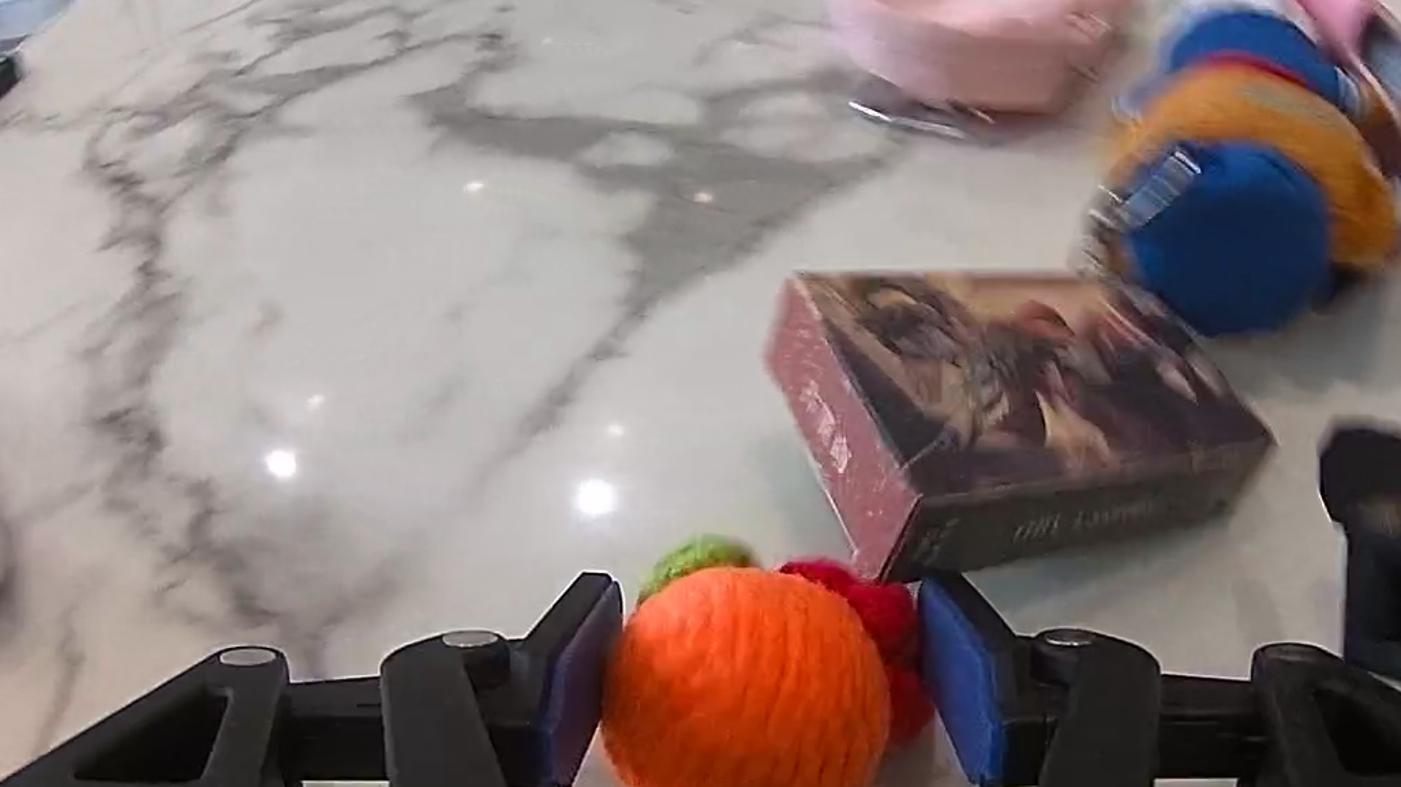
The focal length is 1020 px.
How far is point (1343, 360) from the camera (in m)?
0.235
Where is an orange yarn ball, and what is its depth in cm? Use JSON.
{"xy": [745, 718], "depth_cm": 11.7}
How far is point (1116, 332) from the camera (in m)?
0.201
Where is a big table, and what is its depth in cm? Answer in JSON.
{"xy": [334, 153], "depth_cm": 30.8}
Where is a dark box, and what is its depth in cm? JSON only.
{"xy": [1010, 419], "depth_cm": 17.4}
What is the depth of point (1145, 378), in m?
0.192
